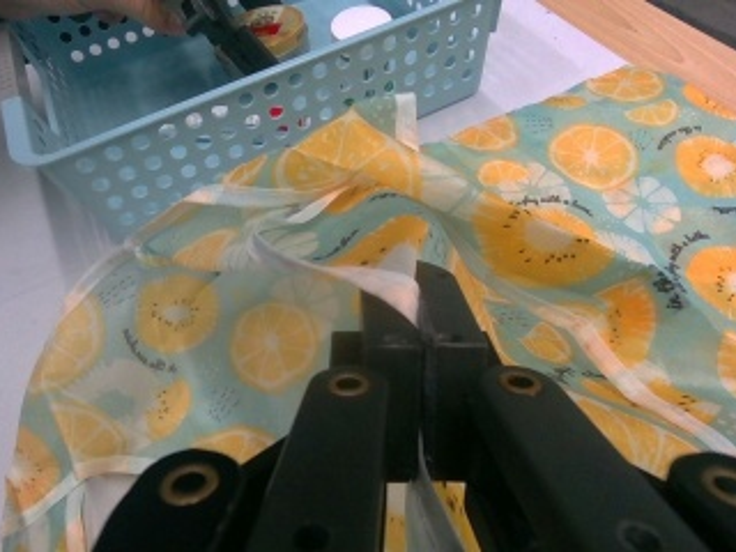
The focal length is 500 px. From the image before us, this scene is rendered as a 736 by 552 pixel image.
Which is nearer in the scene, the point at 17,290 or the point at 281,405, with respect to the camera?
the point at 281,405

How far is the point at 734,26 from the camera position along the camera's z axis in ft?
4.524

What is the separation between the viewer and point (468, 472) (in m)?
0.081

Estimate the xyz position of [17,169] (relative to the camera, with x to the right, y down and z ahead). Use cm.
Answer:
(-25.6, -7.8, 35.7)

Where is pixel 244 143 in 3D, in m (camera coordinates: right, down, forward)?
(-0.072, -0.077, 0.290)

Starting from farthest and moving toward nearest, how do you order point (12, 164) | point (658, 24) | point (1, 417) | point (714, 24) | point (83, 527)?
point (714, 24) > point (658, 24) > point (12, 164) > point (1, 417) > point (83, 527)

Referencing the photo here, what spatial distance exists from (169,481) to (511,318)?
0.665ft

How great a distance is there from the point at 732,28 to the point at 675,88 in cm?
142.2

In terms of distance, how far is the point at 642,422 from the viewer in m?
0.217

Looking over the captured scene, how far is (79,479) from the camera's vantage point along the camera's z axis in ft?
0.732

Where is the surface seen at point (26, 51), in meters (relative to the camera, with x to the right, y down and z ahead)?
(-0.234, -0.154, 0.335)

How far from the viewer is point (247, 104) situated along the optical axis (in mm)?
270

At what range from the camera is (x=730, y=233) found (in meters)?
0.272

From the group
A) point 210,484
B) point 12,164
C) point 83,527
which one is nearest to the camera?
point 210,484

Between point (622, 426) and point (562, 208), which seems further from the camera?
point (562, 208)

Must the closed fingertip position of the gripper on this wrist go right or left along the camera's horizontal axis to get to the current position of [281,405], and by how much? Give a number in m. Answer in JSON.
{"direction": "left", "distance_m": 0.045}

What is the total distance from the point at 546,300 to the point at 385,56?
6.53 inches

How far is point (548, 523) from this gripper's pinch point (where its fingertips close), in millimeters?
65

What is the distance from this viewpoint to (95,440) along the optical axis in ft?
0.741

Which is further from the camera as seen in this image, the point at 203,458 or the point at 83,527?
the point at 83,527

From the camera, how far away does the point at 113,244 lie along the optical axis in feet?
1.026

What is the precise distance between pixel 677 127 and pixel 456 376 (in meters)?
0.316

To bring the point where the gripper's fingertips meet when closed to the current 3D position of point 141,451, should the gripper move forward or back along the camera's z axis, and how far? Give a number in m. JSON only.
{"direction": "forward", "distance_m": 0.114}

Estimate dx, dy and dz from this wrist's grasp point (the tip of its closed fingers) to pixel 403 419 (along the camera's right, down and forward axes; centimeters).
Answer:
(-0.1, 1.7, -2.9)

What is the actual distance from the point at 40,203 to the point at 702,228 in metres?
0.413

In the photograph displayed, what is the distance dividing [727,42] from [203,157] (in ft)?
5.263

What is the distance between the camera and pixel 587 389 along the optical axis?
0.745 feet
